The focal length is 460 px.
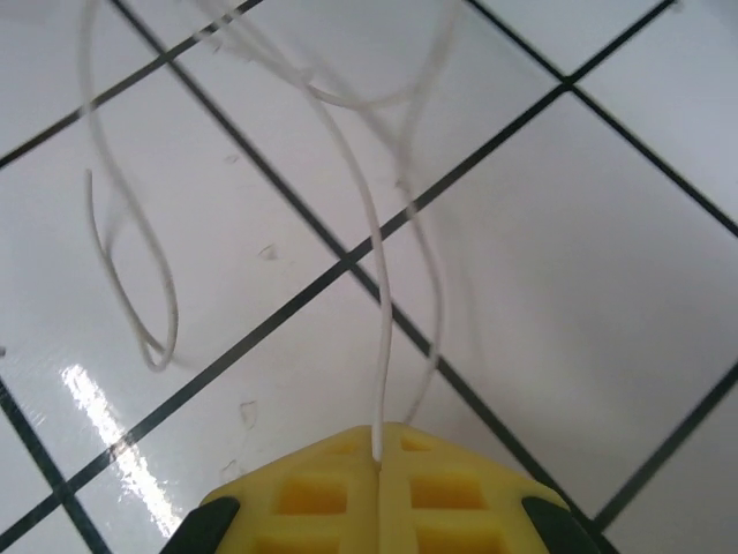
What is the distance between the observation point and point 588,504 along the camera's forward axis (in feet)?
0.399

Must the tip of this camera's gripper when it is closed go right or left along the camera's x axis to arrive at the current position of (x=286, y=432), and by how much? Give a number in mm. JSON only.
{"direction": "left", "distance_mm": 25}

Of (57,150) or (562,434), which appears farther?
(57,150)

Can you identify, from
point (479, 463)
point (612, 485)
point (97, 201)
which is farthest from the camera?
point (97, 201)

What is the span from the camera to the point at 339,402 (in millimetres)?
128

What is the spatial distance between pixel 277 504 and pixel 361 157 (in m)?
0.112

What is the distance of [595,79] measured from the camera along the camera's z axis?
0.158 m

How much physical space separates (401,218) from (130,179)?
0.088m

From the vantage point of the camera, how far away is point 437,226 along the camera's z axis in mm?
143

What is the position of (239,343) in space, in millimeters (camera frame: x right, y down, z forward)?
(-38, 18, 132)

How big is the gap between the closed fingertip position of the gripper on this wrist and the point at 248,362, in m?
0.054

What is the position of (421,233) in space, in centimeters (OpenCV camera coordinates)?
(1.6, -1.5, 14.2)

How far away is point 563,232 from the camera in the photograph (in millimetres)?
143

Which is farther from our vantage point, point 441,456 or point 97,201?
point 97,201

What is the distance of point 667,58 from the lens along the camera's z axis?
16.1 centimetres

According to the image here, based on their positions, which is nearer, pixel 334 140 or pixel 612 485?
pixel 612 485

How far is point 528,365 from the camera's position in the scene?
13.2 cm

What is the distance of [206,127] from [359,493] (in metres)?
0.131

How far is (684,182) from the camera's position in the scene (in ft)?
0.485

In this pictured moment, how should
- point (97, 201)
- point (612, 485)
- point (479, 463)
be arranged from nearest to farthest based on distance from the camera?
point (479, 463), point (612, 485), point (97, 201)

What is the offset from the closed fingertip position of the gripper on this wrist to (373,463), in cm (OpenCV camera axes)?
(-0.1, -0.5, -2.0)

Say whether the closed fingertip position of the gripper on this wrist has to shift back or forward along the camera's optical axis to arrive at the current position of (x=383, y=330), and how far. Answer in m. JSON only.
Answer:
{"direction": "forward", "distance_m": 0.040}

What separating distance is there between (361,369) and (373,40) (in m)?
0.116

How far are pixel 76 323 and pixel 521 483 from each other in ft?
0.423

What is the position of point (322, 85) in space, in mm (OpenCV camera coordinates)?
(-16, -68, 157)

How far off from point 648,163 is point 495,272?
66 millimetres

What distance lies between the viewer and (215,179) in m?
0.147
